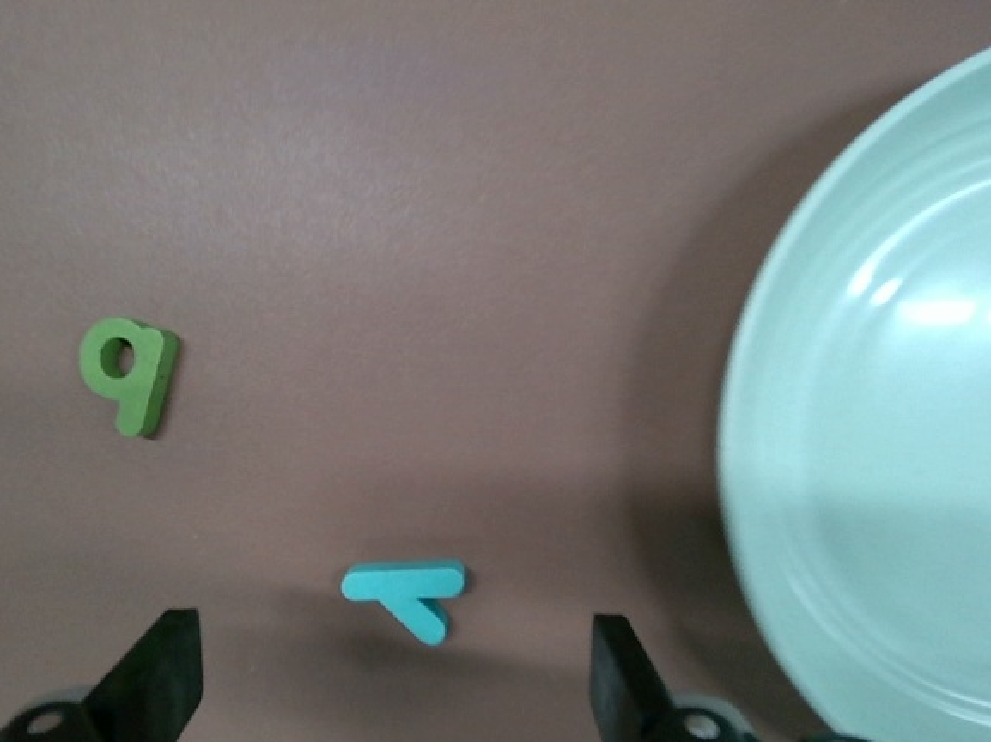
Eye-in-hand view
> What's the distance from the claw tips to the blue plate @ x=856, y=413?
13 centimetres
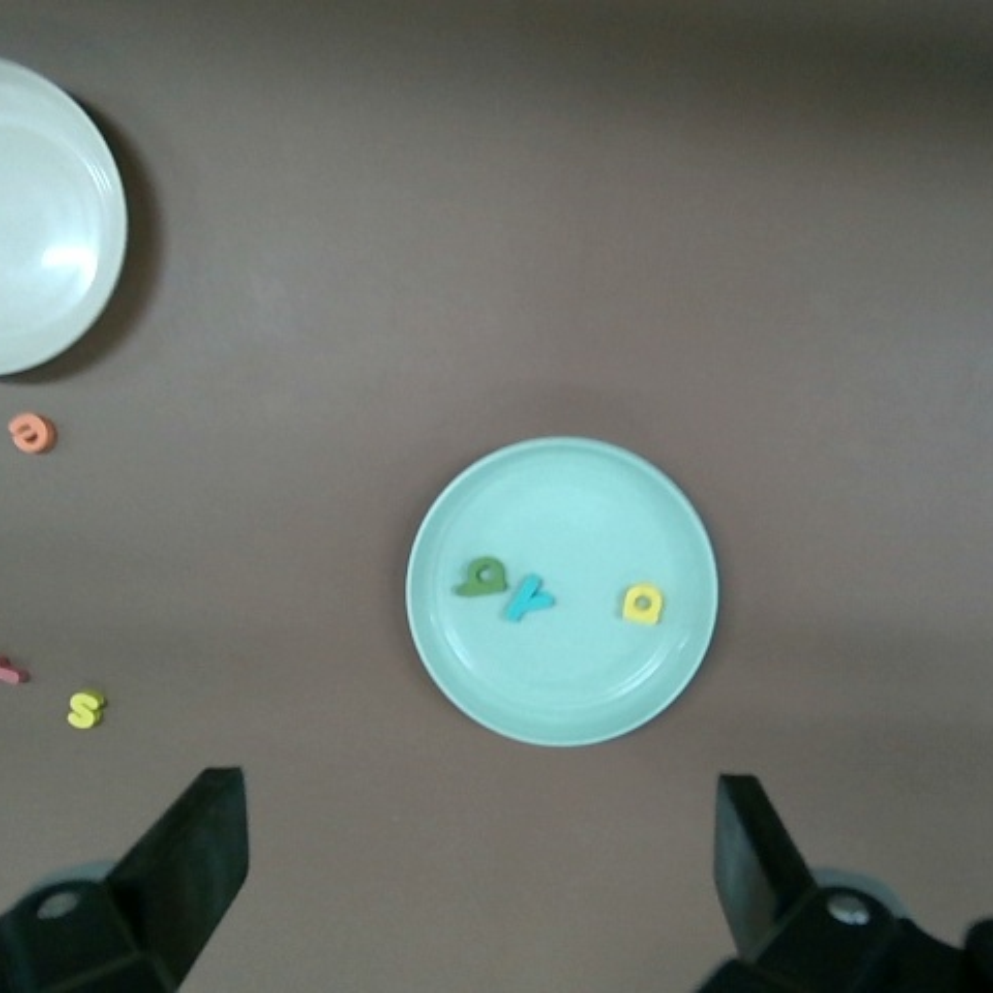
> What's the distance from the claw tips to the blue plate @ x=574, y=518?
37 centimetres
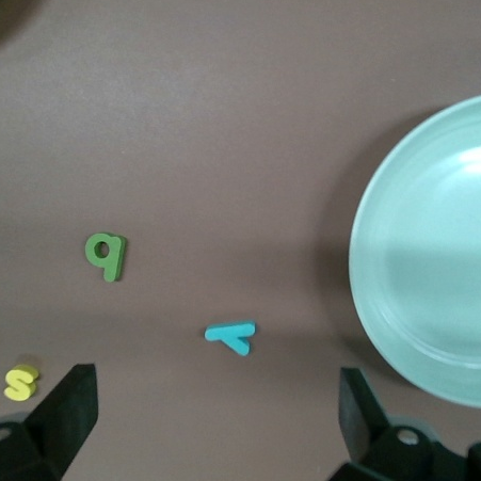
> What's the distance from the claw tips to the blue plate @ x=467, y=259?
19 centimetres
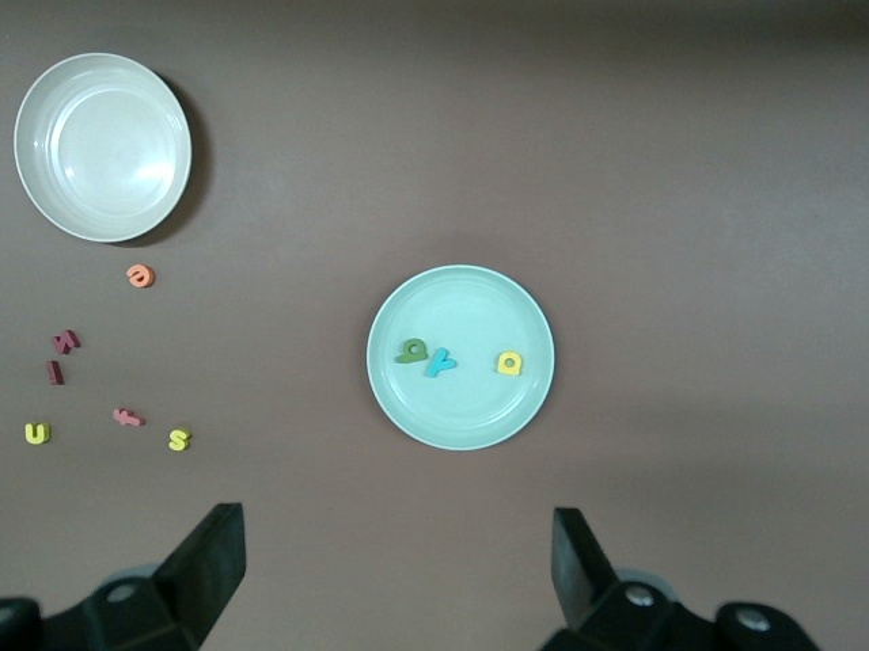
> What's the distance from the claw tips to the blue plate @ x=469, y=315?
42 centimetres
